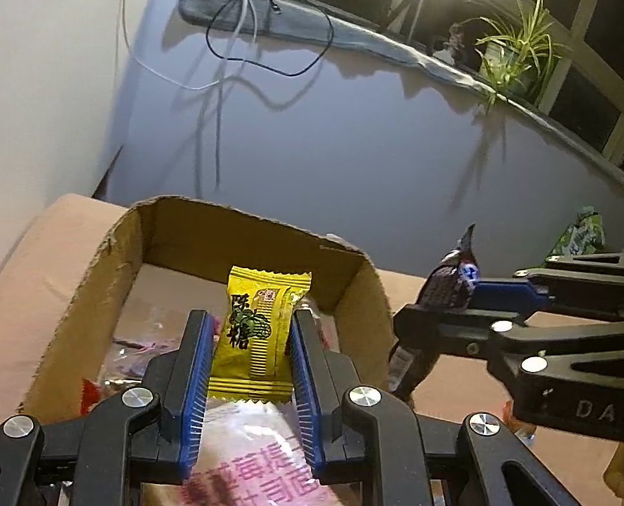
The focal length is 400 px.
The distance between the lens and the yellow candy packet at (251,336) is 5 inches.
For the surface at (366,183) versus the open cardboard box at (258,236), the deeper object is the surface at (366,183).
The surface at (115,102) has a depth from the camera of 20 inches.
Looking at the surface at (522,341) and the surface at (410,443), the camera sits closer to the surface at (410,443).
